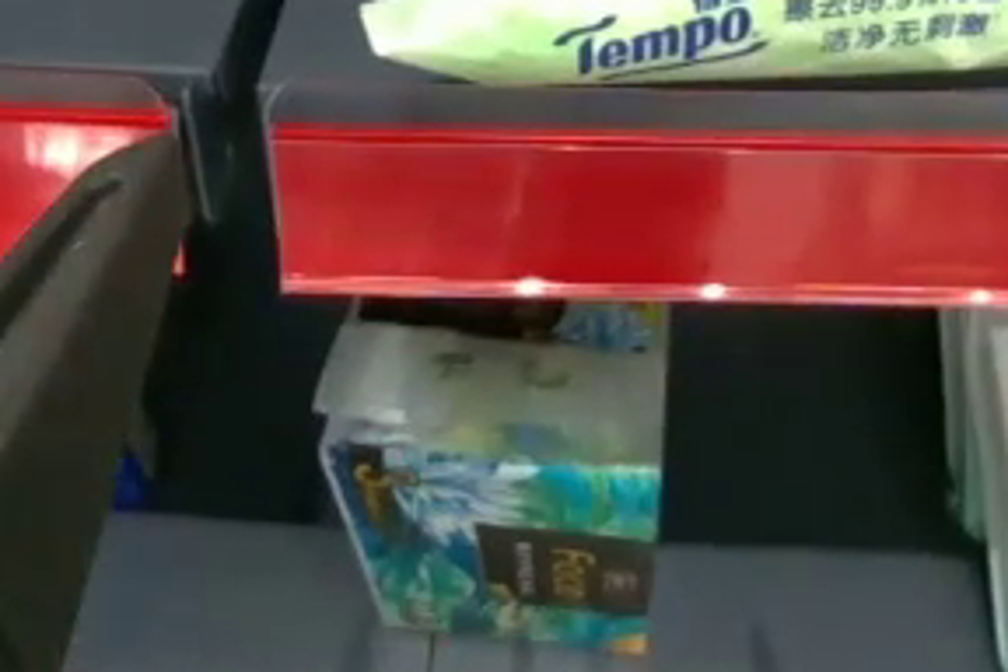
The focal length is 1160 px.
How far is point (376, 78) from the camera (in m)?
0.250
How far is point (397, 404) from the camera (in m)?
0.450
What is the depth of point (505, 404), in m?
0.452
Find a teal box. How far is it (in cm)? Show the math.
Location: (491, 435)
Endpoints: (330, 481), (659, 481)
Apparent span = 659 − 330 = 329 px
Real span ≈ 13.4 cm
Depth = focal length × real span / apparent span = 1160 × 13.4 / 329 = 47.2 cm
